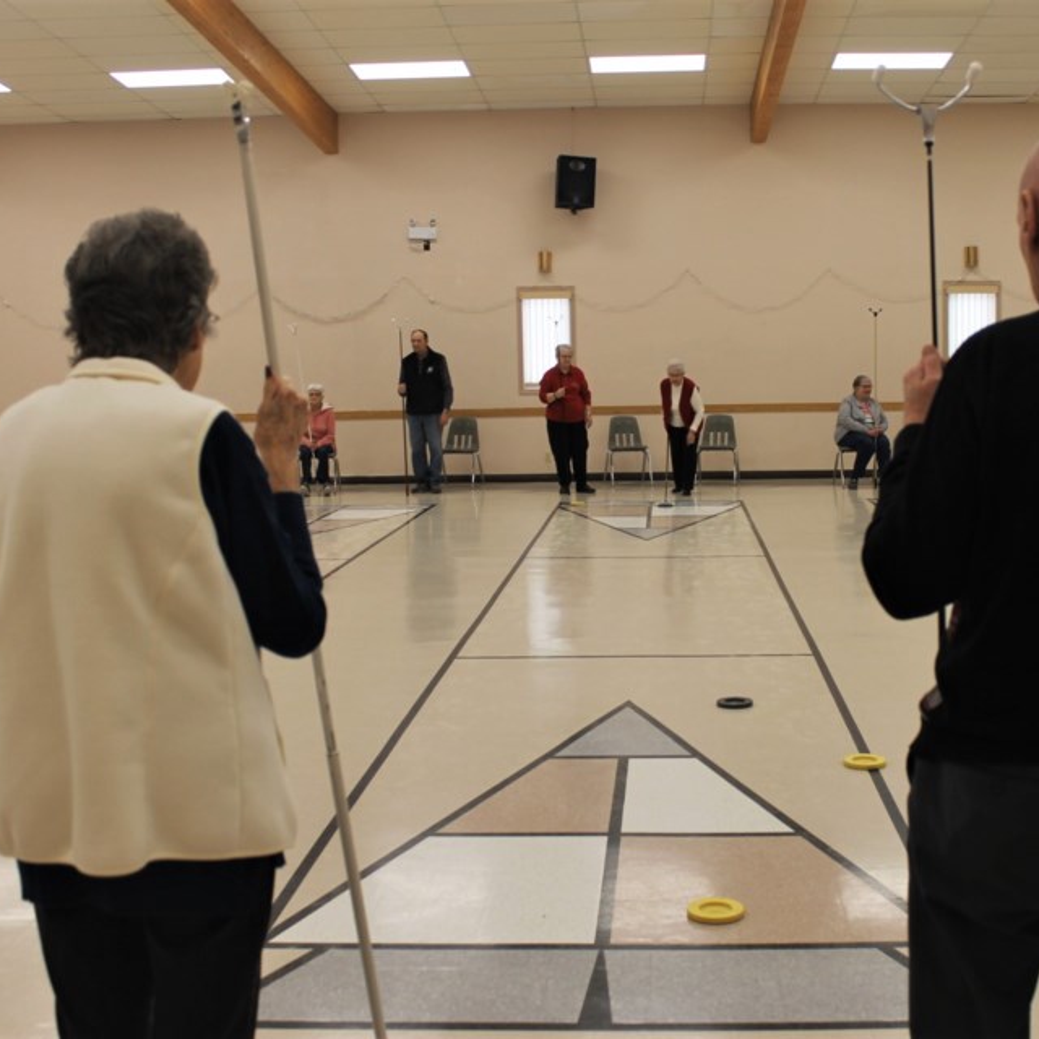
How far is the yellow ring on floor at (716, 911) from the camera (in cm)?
258.4
